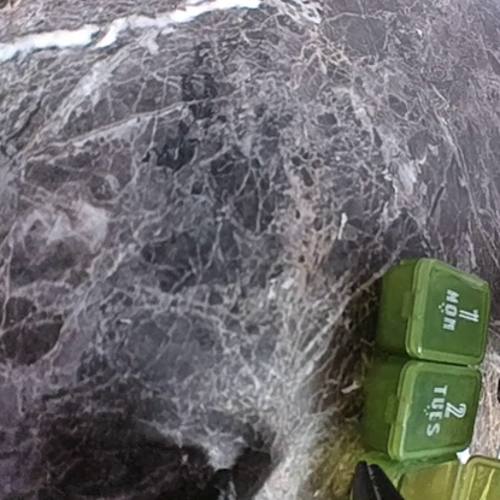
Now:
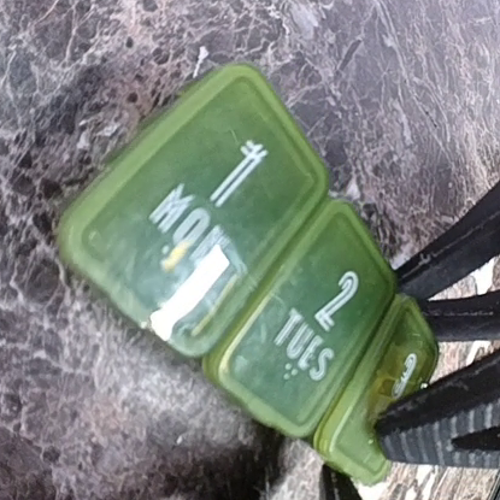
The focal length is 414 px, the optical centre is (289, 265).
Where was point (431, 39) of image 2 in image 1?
[493, 169]
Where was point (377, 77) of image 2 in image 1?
[454, 216]
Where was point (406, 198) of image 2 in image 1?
hidden
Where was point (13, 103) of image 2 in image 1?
[224, 263]
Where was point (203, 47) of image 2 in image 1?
[343, 213]
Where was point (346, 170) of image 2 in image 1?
hidden
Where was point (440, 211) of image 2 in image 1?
[493, 317]
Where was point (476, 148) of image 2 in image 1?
out of view
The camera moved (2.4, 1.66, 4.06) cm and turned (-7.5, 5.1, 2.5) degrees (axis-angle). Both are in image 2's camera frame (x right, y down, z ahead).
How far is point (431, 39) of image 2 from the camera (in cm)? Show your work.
Same point in image 1: (493, 169)
Lens distortion: too large to triangulate
Estimated depth ≈ 14.7 cm
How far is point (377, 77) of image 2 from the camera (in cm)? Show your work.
Same point in image 1: (454, 216)
Lens distortion: too large to triangulate
Estimated depth ≈ 12.3 cm
